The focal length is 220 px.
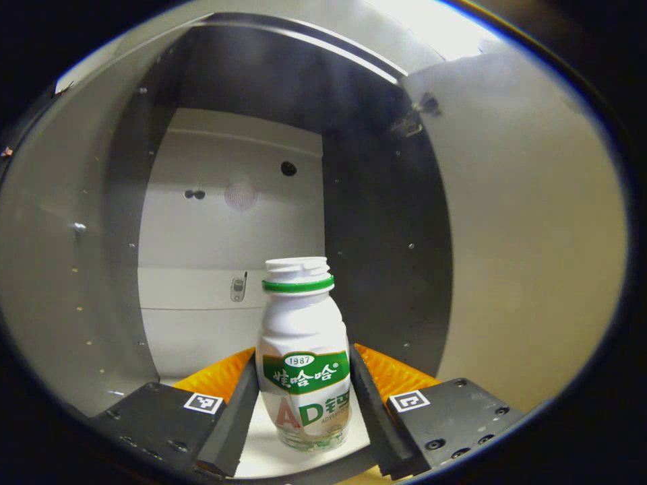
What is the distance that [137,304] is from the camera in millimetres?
219

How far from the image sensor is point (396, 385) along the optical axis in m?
0.077

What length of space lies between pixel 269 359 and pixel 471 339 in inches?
8.78

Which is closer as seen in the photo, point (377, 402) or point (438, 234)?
point (377, 402)

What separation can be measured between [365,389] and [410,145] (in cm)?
32.7

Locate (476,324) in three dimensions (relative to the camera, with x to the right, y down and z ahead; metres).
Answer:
(0.173, 0.100, 0.179)

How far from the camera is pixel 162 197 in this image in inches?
10.99

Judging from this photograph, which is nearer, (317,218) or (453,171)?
(453,171)

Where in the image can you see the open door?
[533,236]

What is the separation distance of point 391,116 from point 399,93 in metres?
0.054

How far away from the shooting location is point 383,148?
31.9 centimetres

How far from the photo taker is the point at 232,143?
35.9 cm

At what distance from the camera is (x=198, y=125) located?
1.046ft

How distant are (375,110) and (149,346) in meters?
0.618

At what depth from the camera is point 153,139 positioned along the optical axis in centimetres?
21.5

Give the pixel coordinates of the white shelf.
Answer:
[265, 458]

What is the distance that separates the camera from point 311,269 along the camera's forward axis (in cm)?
9.8

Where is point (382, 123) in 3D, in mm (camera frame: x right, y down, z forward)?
(108, -234, 314)

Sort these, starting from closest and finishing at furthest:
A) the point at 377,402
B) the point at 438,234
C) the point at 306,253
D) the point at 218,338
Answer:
the point at 377,402 → the point at 438,234 → the point at 218,338 → the point at 306,253

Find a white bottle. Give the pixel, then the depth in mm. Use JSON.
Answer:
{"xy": [302, 321], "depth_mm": 92}
